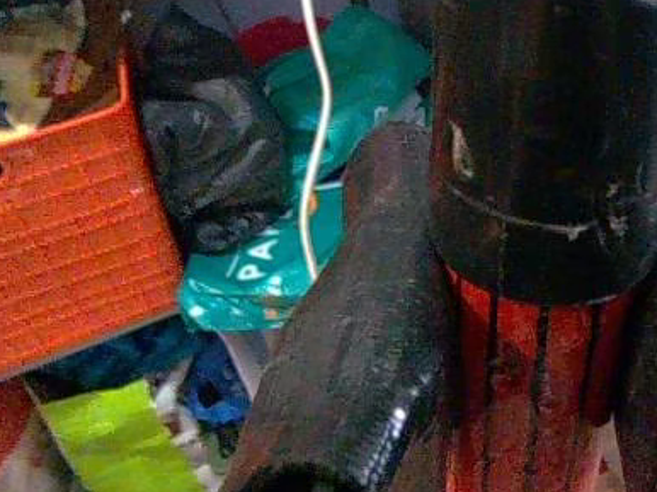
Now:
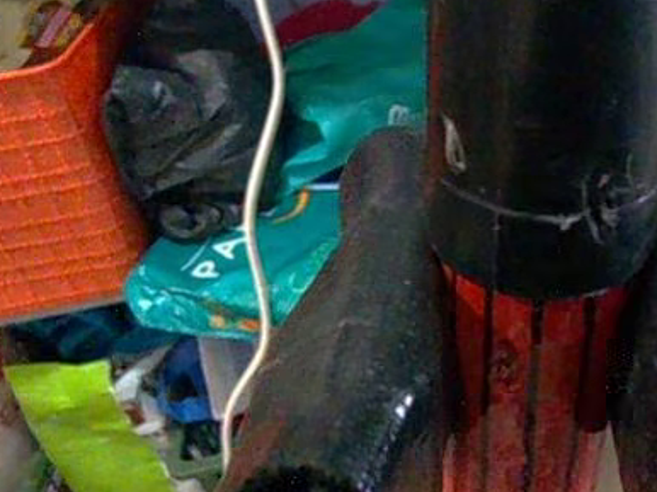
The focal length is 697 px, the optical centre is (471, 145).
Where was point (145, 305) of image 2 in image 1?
[200, 312]
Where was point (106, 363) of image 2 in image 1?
[143, 381]
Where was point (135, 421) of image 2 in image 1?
[173, 432]
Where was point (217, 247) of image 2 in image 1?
[251, 252]
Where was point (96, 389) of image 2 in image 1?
[136, 408]
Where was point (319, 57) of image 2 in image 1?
[293, 74]
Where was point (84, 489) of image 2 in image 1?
out of view
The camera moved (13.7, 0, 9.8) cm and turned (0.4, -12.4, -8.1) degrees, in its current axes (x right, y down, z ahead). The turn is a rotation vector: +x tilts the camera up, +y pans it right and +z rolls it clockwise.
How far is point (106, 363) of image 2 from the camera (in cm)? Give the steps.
Match in image 1: (143, 381)
Lens distortion: small
With the camera's turn undone = (143, 381) rotated by (-0.4, 12.4, 8.1) degrees = (285, 333)
Shift in x = 285 - 106 = 179 px
Pixels from centre = 285 - 471 = -186 px
Depth = (focal length * move right - pixels from centre * move ahead) / shift = (697 * 13.7 - (-186) * 9.8) / 179 = (9548.9 - (-1822.8)) / 179 = 11371.7 / 179 = 63.5 cm
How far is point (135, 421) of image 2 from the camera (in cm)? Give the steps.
Match in image 1: (173, 432)
Lens distortion: small
With the camera's turn undone = (173, 432) rotated by (-0.4, 12.4, 8.1) degrees = (303, 386)
Shift in x = 303 - 135 = 168 px
Pixels from centre = 303 - 471 = -168 px
Depth = (focal length * move right - pixels from centre * move ahead) / shift = (697 * 13.7 - (-168) * 9.8) / 168 = (9548.9 - (-1646.4)) / 168 = 11195.3 / 168 = 66.6 cm
